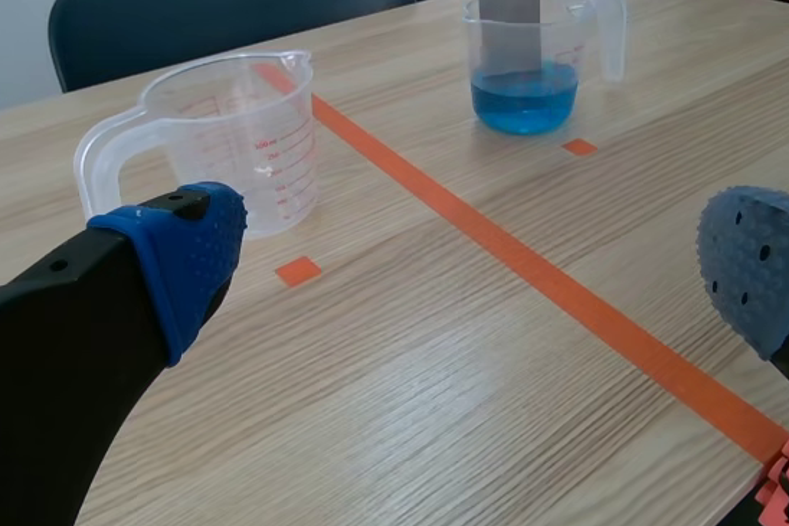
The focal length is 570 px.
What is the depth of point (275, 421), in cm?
23.2
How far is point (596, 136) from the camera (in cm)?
41.4
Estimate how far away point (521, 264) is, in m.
0.304
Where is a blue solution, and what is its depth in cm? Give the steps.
Position in the image: (530, 103)
Edge pixels: (473, 106), (575, 93)
Span in the image = sqrt((575 - 473)^2 + (106 - 93)^2) = 103 px
True span ≈ 7.4 cm
Depth = focal length * true span / span in the image = 570 * 7.4 / 103 = 41.0 cm
